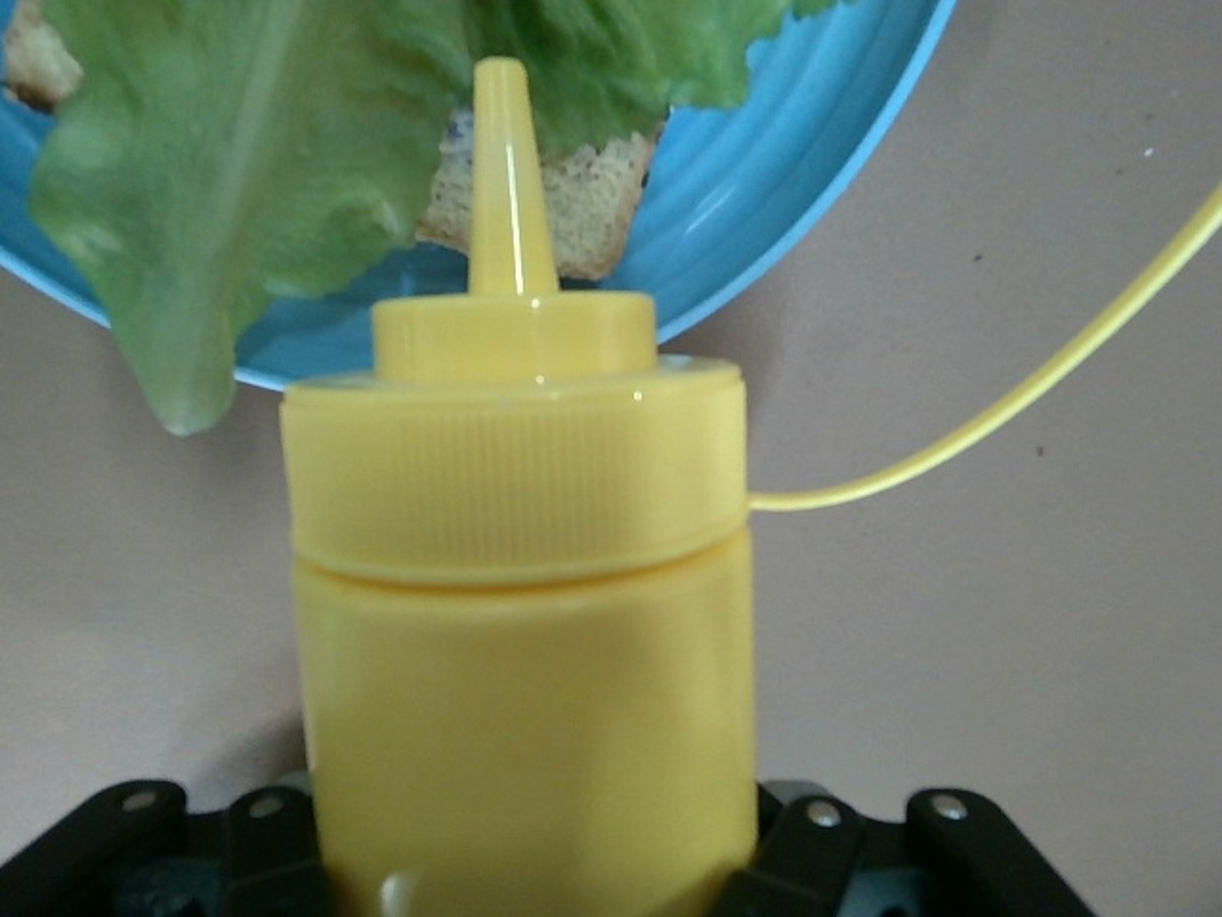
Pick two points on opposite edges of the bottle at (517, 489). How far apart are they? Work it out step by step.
Physical size ≈ 5.3 cm
Endpoints: (291, 498), (745, 481)
Size in the image = sqrt((745 - 291)^2 + (498 - 481)^2) = 454 px
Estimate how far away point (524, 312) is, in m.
0.07
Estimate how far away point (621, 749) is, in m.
0.07
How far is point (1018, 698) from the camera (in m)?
0.26
